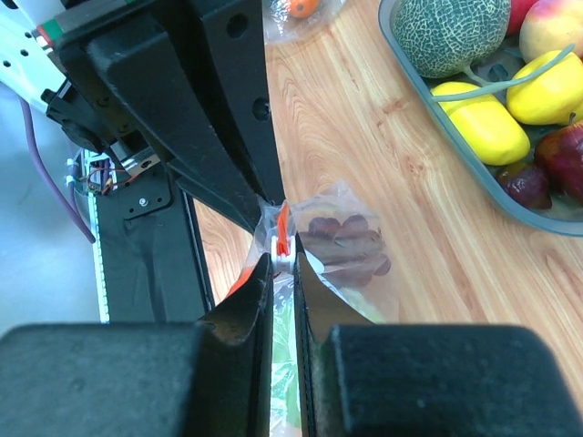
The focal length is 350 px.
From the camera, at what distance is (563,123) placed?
1.205 feet

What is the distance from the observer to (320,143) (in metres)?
0.45

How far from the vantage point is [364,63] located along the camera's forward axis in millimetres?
481

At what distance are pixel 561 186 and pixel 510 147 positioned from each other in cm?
6.0

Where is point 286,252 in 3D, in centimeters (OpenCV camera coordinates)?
(0.0, 1.4, 14.0)

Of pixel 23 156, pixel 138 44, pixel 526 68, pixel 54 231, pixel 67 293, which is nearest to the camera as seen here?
pixel 138 44

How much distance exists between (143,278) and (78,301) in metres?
0.09

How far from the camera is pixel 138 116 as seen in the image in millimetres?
109

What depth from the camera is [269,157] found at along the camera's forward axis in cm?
14.6

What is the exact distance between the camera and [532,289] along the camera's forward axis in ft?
1.16

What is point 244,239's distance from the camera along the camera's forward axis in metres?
0.43

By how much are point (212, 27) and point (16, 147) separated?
58.9cm

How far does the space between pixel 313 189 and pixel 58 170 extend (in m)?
0.37

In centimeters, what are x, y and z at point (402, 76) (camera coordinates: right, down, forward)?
(15.2, -18.6, 46.4)

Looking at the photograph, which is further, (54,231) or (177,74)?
(54,231)

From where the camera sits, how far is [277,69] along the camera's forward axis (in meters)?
0.50

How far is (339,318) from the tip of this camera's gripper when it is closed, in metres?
0.07

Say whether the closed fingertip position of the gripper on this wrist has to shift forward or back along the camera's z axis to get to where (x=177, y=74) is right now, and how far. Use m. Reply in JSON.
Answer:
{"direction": "back", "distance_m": 0.043}

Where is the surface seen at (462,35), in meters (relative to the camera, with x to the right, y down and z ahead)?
(0.179, -0.186, 0.356)

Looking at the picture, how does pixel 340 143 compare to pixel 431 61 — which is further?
pixel 340 143

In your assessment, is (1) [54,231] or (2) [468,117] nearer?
(2) [468,117]

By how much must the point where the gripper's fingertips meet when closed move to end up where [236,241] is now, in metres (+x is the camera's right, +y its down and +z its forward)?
(-0.061, 0.010, 0.280)

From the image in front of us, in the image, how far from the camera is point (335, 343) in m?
0.04

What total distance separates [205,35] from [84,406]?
0.10 meters

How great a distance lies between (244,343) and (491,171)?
15.88 inches

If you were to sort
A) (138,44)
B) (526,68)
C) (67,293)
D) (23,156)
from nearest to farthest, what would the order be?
1. (138,44)
2. (526,68)
3. (67,293)
4. (23,156)

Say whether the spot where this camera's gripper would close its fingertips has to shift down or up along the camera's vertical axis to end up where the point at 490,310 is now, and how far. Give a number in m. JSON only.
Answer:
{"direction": "down", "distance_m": 0.075}
